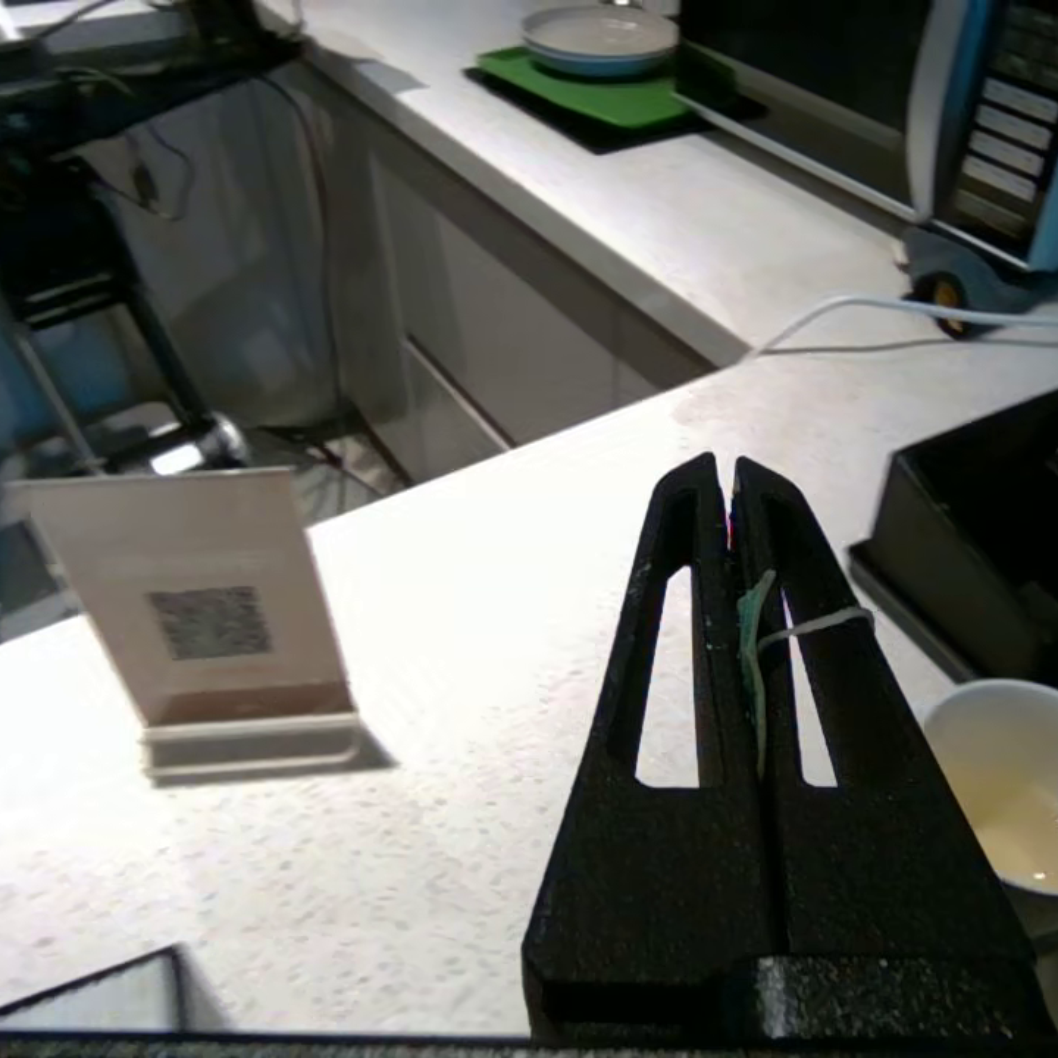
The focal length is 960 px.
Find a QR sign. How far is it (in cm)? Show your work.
Location: (213, 626)
Edges: (160, 627), (264, 619)
Span in the image = sqrt((264 - 160)**2 + (627 - 619)**2) = 104 px
Physical span ~ 4.4 cm
Distance from the camera = focal length * physical span / span in the image = 960 * 4.4 / 104 = 40.6 cm
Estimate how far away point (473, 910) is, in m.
0.399
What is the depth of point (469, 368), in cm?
130.6
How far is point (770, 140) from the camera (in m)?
0.919
